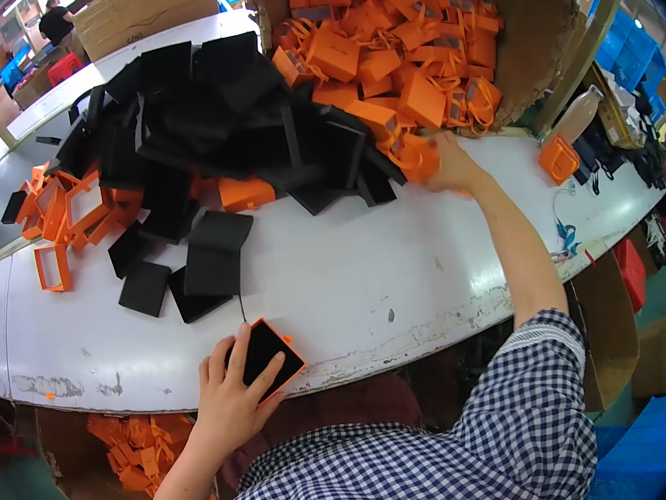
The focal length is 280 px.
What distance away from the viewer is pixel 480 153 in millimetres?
554

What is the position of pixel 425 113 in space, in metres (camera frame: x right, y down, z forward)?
(0.189, -0.272, 0.483)

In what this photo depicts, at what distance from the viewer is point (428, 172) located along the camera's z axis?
18.95 inches

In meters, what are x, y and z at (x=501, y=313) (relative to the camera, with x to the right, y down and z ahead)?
(0.301, 0.110, 0.415)

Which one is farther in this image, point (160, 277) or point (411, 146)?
point (411, 146)

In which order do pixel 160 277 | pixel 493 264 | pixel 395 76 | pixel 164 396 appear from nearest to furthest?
pixel 164 396 → pixel 160 277 → pixel 493 264 → pixel 395 76

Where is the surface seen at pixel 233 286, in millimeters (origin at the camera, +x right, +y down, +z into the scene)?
(-147, 55, 389)

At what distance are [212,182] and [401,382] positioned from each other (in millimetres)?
504

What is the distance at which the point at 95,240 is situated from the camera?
0.355m

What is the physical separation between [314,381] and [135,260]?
353 millimetres

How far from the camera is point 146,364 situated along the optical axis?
1.083ft

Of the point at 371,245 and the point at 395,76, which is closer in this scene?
the point at 371,245

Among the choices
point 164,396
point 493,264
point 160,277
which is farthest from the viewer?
point 493,264

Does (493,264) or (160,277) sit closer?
(160,277)

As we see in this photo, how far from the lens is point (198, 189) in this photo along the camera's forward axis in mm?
411

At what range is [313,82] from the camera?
0.462 m

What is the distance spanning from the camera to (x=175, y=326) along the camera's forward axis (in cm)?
35.9

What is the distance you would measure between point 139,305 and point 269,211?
0.270 m

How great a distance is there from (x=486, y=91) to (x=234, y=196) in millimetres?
561

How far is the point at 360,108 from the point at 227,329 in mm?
416

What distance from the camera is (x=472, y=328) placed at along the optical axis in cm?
40.0

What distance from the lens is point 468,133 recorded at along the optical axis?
1.828 feet

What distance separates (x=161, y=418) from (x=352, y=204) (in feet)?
2.510
